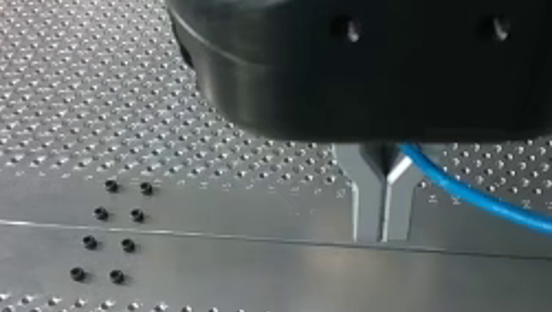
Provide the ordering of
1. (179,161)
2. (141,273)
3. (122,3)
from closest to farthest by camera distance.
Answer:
(141,273), (179,161), (122,3)

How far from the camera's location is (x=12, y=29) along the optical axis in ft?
2.47

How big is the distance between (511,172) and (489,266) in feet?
0.35

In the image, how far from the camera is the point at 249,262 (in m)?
0.53

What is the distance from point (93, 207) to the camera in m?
0.57

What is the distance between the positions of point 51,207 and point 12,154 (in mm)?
80

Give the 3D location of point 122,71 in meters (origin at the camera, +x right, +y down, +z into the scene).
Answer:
(-0.154, -0.085, 0.697)

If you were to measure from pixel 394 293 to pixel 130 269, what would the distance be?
0.676 ft

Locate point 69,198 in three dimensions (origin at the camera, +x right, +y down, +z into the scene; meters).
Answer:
(-0.174, 0.037, 0.583)

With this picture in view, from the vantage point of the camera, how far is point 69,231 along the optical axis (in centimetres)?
55.8

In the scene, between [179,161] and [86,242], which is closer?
[86,242]

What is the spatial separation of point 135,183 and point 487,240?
30.3 cm

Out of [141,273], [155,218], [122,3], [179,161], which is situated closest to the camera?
[141,273]

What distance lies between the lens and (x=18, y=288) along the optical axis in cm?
52.2

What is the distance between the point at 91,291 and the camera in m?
0.52

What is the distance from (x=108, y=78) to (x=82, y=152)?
103 mm

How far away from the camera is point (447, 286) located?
502 millimetres

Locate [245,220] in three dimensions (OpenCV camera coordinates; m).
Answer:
(-0.026, 0.054, 0.556)

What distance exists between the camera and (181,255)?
536 millimetres

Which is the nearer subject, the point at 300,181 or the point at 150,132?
the point at 300,181

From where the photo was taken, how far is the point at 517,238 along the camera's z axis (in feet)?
1.74

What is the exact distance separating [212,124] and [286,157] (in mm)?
84
